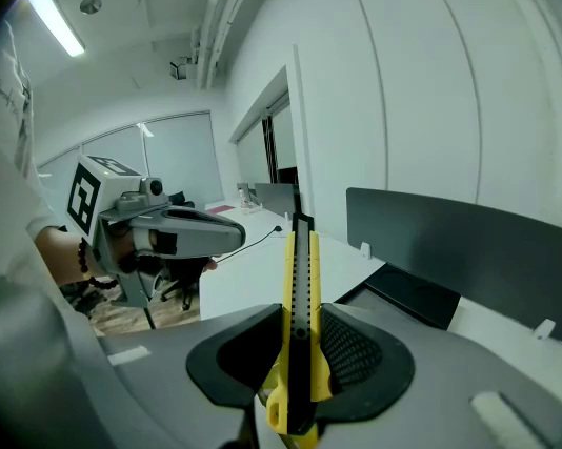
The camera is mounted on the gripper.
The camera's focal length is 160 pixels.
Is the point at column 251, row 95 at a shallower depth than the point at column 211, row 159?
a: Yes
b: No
a: Yes
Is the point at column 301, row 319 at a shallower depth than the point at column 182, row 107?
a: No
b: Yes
b: Yes
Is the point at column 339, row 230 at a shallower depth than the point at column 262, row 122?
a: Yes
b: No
a: Yes
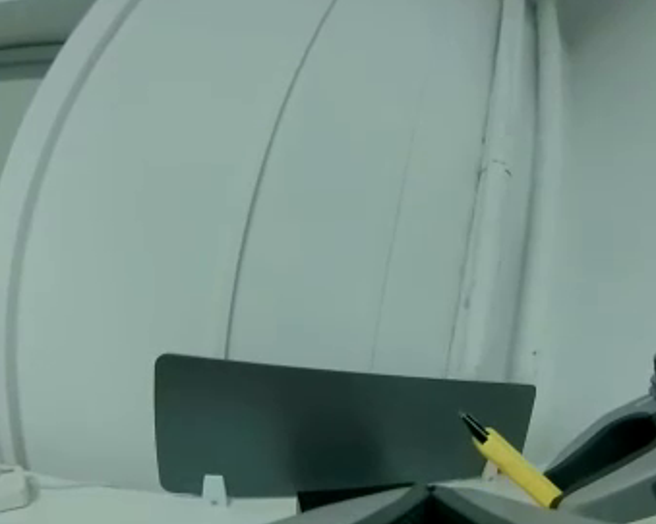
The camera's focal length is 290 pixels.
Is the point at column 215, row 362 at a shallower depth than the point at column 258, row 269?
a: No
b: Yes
b: Yes
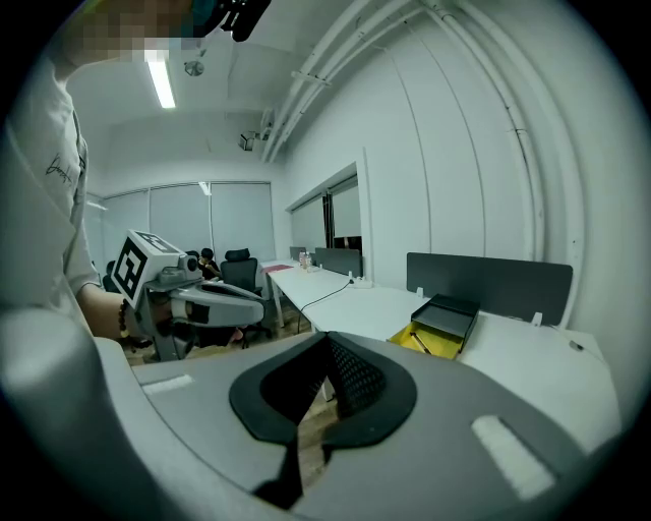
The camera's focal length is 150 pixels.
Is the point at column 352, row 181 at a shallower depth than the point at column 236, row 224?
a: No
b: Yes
b: Yes
